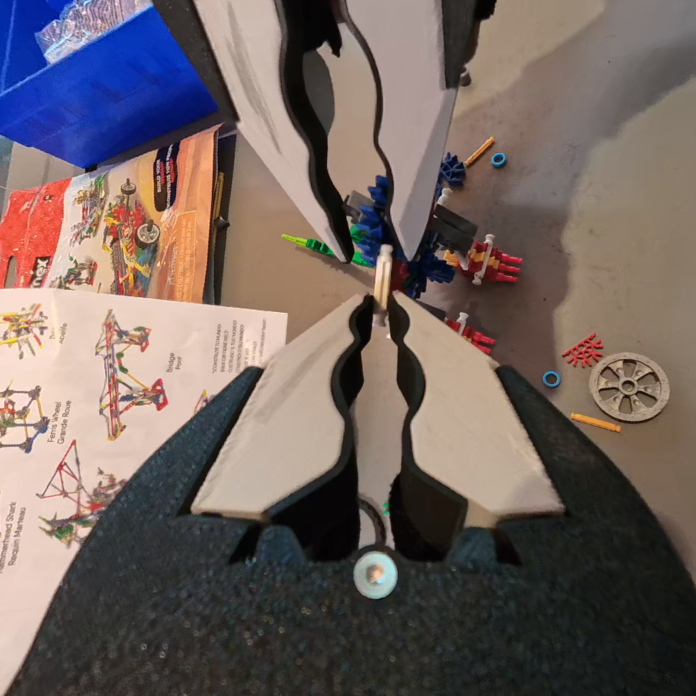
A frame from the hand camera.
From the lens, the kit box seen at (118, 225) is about 16in away.
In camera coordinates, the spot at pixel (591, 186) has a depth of 9in.
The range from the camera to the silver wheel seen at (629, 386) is 8in.
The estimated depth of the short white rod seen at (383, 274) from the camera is 6in.
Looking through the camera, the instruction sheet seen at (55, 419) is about 7in away.
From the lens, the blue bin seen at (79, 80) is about 13in away.
